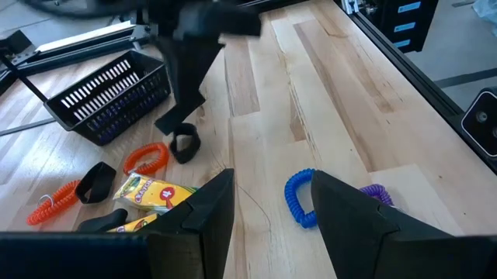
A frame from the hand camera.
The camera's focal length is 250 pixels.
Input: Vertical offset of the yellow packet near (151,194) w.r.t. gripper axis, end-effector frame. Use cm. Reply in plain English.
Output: Estimate: 8 cm down.
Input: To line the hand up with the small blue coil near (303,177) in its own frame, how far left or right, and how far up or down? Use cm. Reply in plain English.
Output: Shift 4 cm to the right and 6 cm down.
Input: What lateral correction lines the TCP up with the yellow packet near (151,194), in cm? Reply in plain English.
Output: Approximately 11 cm to the left.
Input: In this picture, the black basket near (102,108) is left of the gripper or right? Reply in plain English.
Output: left
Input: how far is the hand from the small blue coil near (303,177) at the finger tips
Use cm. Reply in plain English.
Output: About 14 cm straight-line.
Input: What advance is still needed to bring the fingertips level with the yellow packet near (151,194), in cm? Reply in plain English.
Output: Roughly 12 cm.
